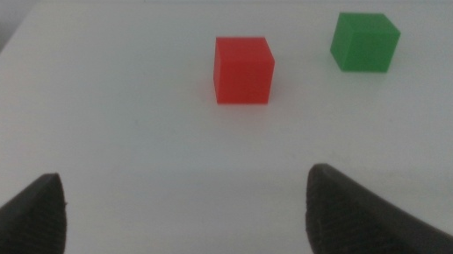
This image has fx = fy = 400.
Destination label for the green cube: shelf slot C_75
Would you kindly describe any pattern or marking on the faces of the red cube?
The red cube looks plain, with no visible pattern or marking.

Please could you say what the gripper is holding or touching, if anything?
The gripper does not appear to be holding or touching anything.

How wide is the red cube located at 244,70, so I know how far to open the claw? Report lengths in centimetres.
5.5 centimetres

Tell me how far into the scene the green cube located at 365,42 sits, measured from the camera. Report lengths in centimetres.
42.7 centimetres

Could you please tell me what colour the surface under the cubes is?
White or pale grey

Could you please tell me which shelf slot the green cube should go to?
C_75

